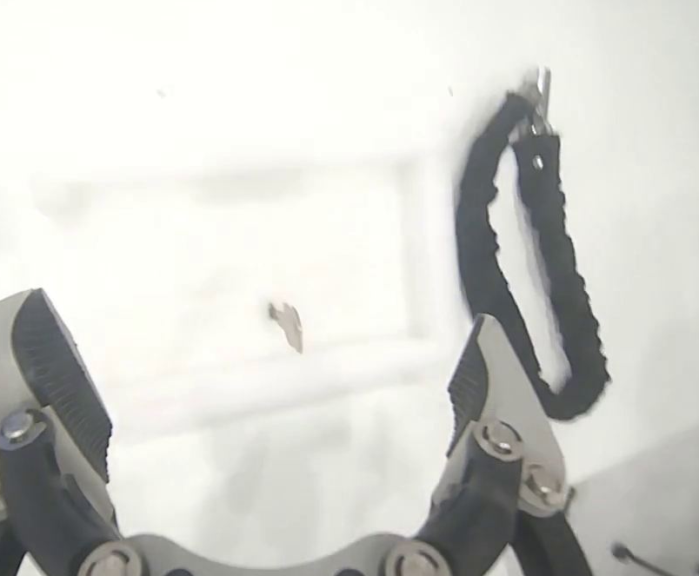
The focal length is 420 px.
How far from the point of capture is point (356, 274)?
30.0 centimetres

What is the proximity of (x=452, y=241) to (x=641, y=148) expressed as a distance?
0.704 feet

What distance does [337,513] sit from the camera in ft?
1.043

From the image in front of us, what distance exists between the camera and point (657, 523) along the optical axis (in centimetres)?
172.8

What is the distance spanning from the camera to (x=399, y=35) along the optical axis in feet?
1.031

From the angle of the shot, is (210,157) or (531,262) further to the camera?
(531,262)

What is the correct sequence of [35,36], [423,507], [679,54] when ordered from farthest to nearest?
[679,54] > [423,507] > [35,36]

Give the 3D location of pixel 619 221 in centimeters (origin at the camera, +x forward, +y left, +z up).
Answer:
(40.9, -23.3, 5.8)

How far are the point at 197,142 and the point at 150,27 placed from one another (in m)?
0.080

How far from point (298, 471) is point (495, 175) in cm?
26.4

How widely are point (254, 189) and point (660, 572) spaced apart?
88.90 inches

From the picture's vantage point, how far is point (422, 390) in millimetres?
340

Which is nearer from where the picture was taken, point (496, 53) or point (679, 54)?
point (496, 53)

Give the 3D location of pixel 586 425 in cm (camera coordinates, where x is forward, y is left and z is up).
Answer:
(40.6, -20.6, -12.1)

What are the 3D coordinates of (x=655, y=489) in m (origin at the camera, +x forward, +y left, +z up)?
(1.715, -1.131, -0.748)

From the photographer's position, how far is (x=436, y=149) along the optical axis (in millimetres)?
331

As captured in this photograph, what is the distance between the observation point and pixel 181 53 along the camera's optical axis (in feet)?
0.826

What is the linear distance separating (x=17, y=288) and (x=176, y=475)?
162mm

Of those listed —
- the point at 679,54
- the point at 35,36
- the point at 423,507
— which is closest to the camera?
the point at 35,36

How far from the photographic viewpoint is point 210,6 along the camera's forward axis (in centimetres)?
25.8

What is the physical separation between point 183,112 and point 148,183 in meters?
0.053

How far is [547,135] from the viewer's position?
13.58 inches
